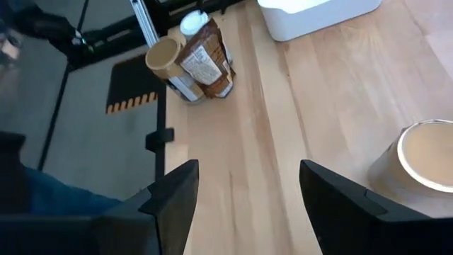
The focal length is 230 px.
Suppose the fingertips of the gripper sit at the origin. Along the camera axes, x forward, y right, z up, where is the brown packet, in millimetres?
(215, -41, 118)
